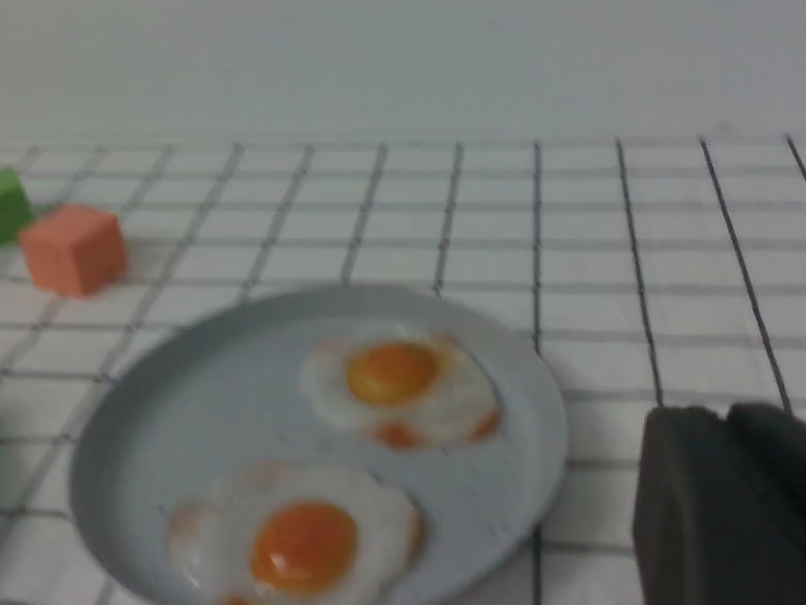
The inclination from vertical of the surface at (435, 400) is 80 deg.
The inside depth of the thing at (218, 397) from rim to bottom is 13 mm.
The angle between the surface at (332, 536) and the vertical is 73 deg.
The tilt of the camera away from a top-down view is 54 deg.
